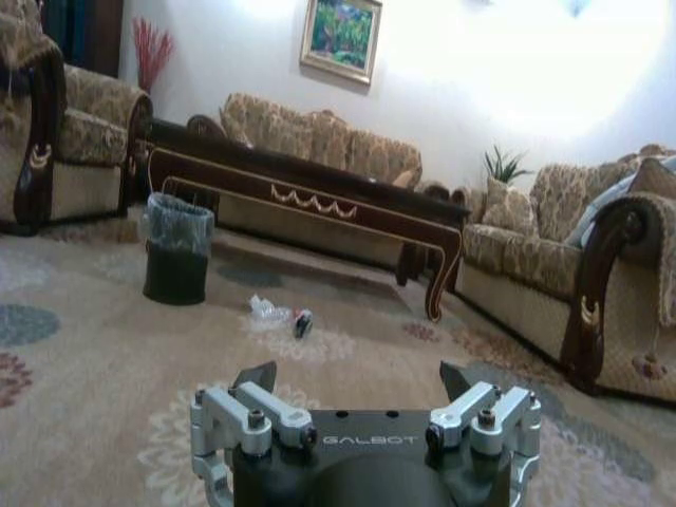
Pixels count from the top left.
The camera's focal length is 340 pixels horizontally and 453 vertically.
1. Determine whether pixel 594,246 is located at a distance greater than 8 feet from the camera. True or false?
false
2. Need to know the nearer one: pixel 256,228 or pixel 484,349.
pixel 484,349
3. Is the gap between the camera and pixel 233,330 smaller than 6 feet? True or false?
true
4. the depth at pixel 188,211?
about 4.0 feet
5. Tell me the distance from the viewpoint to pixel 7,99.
about 4.5 feet
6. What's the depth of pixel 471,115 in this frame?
about 12.5 feet
